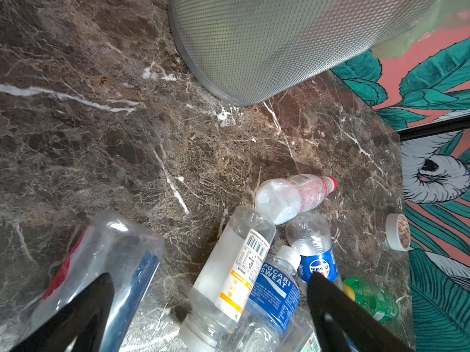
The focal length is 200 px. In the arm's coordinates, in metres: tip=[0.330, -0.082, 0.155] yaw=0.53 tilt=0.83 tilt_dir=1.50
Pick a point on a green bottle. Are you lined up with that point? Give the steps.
Green bottle: at (373, 298)
Going straight down, the gripper lands at: (137, 243)
Gap right in the picture ~ 0.393 m
Gap up in the picture ~ -0.113 m
Picture right, in the arm's axes = (cos(yaw), sin(yaw)) = (cos(0.53), sin(0.53)) = (0.863, 0.506)
Picture up, in the arm's axes = (-sin(yaw), cos(yaw)) = (-0.506, 0.863)
Move = gap right * picture right + gap up * picture up = 0.393 * (0.863, 0.506) + (-0.113) * (-0.506, 0.863) = (0.396, 0.101) m
Goal = tip + move = (0.330, -0.082) + (0.396, 0.101) = (0.726, 0.019) m
Length of the move = sqrt(0.396**2 + 0.101**2) = 0.409 m
Lined up (within 0.02 m)? 0.409 >= 0.02, so no
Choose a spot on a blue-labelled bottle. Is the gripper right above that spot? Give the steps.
Blue-labelled bottle: at (258, 335)
Going straight down, the gripper lands at: (137, 243)
Gap right in the picture ~ 0.118 m
Gap up in the picture ~ -0.093 m
Picture right, in the arm's axes = (cos(yaw), sin(yaw)) = (cos(0.53), sin(0.53)) = (0.863, 0.506)
Picture up, in the arm's axes = (-sin(yaw), cos(yaw)) = (-0.506, 0.863)
Move = gap right * picture right + gap up * picture up = 0.118 * (0.863, 0.506) + (-0.093) * (-0.506, 0.863) = (0.149, -0.021) m
Goal = tip + move = (0.330, -0.082) + (0.149, -0.021) = (0.479, -0.103) m
Length of the move = sqrt(0.149**2 + (-0.021)**2) = 0.150 m
Lined up (within 0.02 m)? 0.150 >= 0.02, so no
